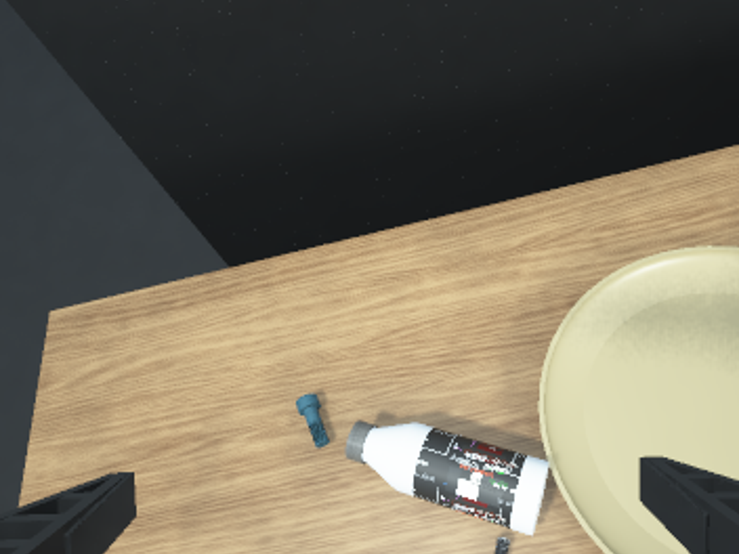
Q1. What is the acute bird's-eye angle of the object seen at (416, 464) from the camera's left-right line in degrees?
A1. 21

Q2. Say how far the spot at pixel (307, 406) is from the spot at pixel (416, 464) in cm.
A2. 11

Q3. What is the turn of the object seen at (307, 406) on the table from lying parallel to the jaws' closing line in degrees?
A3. 68

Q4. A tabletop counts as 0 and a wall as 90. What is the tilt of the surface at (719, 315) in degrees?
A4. 0

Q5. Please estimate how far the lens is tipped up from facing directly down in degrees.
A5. 33

